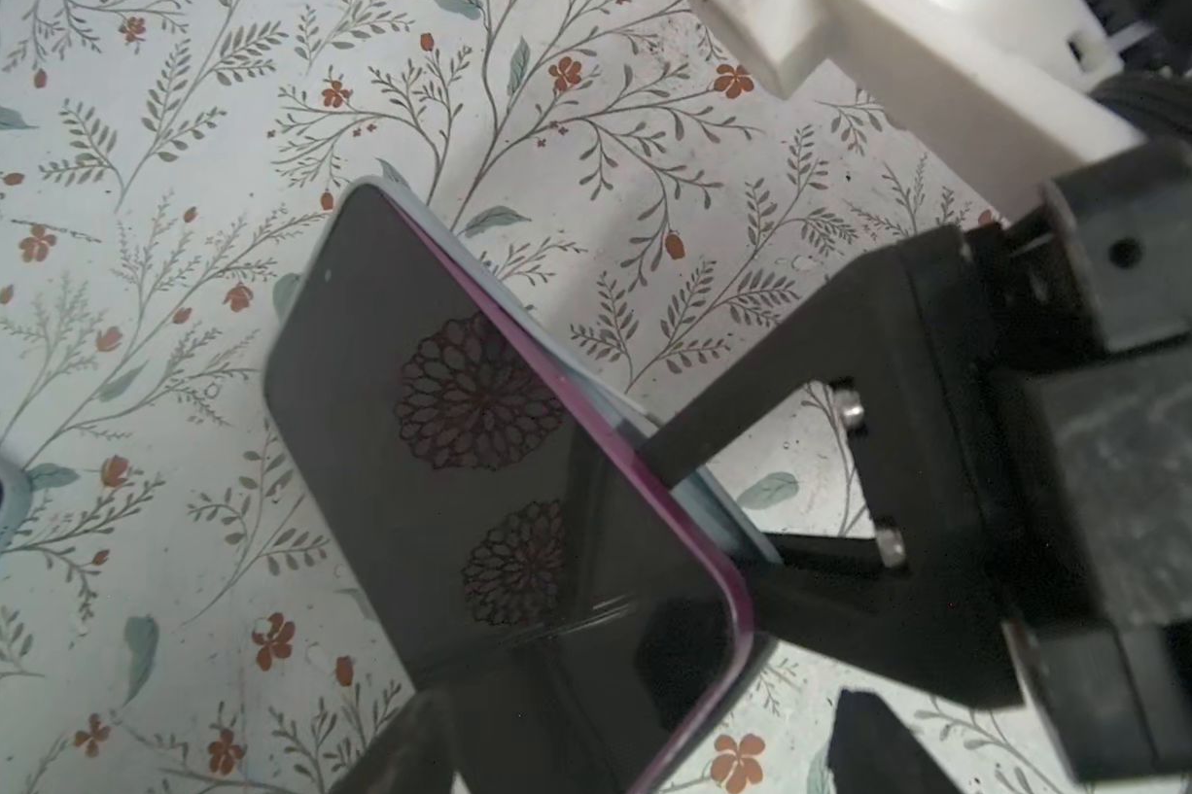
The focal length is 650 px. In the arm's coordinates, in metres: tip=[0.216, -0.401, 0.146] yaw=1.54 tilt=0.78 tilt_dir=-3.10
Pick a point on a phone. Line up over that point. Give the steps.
Phone: pixel (558, 602)
Where the gripper would land: (648, 699)
Error right in the image ≈ -0.019 m
Error up in the image ≈ 0.015 m
Image right, in the arm's axes = (cos(yaw), sin(yaw)) = (cos(1.54), sin(1.54)) = (0.031, 1.000)
Image up, in the arm's axes = (-sin(yaw), cos(yaw)) = (-1.000, 0.031)
Move = error right × image right + error up × image up = -0.019 × (0.031, 1.000) + 0.015 × (-1.000, 0.031) = (-0.016, -0.019) m
Target = tip + move = (0.216, -0.401) + (-0.016, -0.019) = (0.200, -0.420) m
Length of the move = √((-0.016)² + (-0.019)²) = 0.025 m
Lined up before moving (within 0.02 m)? 0.025 ≥ 0.02, so no
